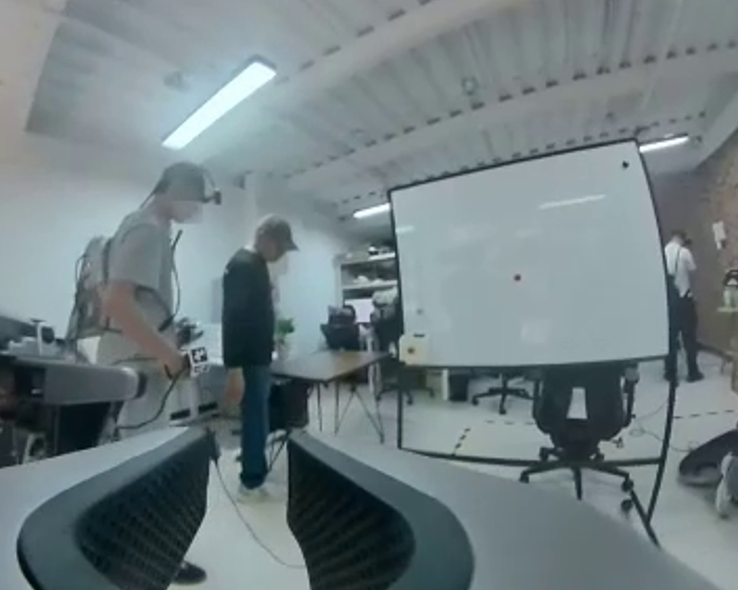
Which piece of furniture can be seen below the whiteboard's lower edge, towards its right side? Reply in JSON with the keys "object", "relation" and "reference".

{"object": "black office chair", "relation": "below", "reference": "whiteboard"}

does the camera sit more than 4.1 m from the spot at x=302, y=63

No.

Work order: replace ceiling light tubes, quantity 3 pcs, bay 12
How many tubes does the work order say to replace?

3 pcs

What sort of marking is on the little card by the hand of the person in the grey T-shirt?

A black-and-white square pattern

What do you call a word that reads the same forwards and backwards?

A palindrome

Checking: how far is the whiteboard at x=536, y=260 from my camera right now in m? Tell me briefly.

1.5 m or so.

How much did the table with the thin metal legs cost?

Can't tell from the photo

